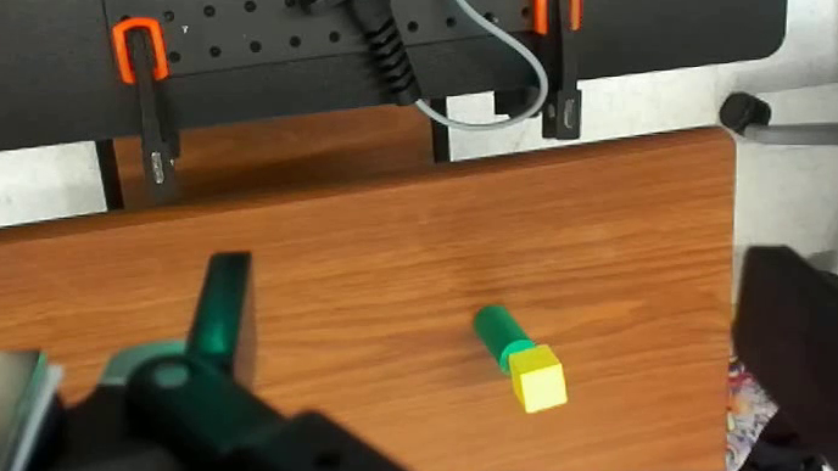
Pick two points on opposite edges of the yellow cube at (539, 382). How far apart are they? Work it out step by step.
Physical size: about 4.1 cm
Edges: (530, 348), (546, 408)
Size in pixels = sqrt((546 - 530)^2 + (408 - 348)^2) = 62 px
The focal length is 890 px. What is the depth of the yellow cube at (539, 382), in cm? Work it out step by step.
Distance from the camera = focal length * physical size / size in pixels = 890 * 4.1 / 62 = 58.9 cm
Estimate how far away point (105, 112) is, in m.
0.594
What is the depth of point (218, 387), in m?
0.111
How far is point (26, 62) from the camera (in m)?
0.577
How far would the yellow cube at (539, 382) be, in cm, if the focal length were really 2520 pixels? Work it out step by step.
Distance from the camera = focal length * physical size / size in pixels = 2520 * 4.1 / 62 = 166.6 cm
